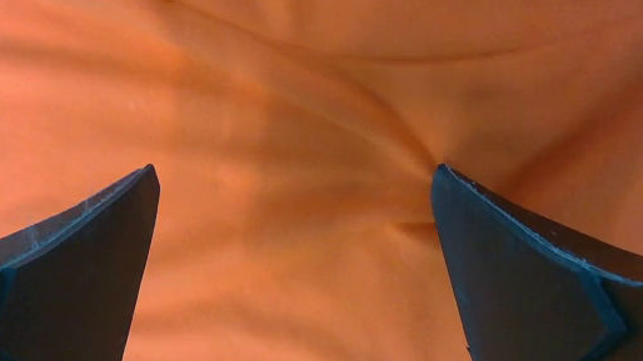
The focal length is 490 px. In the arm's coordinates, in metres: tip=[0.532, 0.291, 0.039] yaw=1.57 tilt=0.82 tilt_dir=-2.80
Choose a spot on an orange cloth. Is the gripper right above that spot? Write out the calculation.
Orange cloth: at (293, 11)
Going straight down, the gripper lands at: (315, 168)
Error right in the picture ≈ -0.007 m
Error up in the picture ≈ 0.053 m
Picture right, in the arm's axes = (cos(yaw), sin(yaw)) = (cos(1.57), sin(1.57)) = (0.001, 1.000)
Picture up, in the arm's axes = (-sin(yaw), cos(yaw)) = (-1.000, 0.001)
Move = error right * picture right + error up * picture up = -0.007 * (0.001, 1.000) + 0.053 * (-1.000, 0.001) = (-0.053, -0.007) m
Goal = tip + move = (0.532, 0.291) + (-0.053, -0.007) = (0.479, 0.284) m
Length of the move = sqrt((-0.053)^2 + (-0.007)^2) = 0.053 m
Lined up (within 0.02 m)? 0.053 >= 0.02, so no
